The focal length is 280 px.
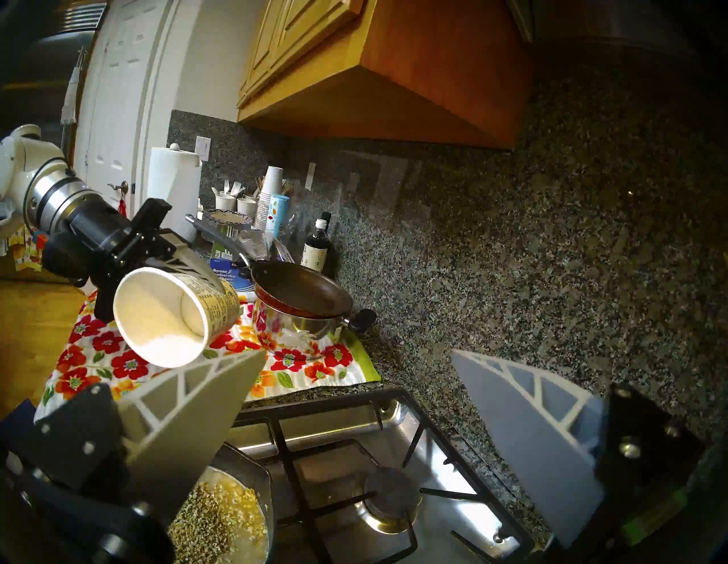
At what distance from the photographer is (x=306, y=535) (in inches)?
9.39

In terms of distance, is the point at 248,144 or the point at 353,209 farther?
the point at 248,144

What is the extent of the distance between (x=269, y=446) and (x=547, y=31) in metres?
0.66

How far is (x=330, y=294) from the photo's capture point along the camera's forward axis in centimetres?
60.5

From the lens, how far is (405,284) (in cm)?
59.7

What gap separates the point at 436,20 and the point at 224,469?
20.28 inches

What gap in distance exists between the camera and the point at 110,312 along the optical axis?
25.6 cm

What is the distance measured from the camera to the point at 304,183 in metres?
1.20

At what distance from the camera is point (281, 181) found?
3.656ft

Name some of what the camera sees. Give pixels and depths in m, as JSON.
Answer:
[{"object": "stove", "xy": [355, 452], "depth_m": 0.351}, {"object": "cup", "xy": [161, 319], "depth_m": 0.250}]

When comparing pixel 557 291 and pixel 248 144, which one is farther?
pixel 248 144

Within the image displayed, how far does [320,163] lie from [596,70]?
0.92 m

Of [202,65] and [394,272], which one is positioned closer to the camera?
[394,272]

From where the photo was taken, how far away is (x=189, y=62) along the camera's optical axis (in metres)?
1.09

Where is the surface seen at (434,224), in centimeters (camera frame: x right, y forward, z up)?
(14.6, 53.4, 10.7)

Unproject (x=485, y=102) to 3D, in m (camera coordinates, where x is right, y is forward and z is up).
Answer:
(0.170, 0.340, 0.238)

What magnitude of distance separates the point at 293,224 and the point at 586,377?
1213mm

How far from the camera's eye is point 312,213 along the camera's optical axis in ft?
3.60
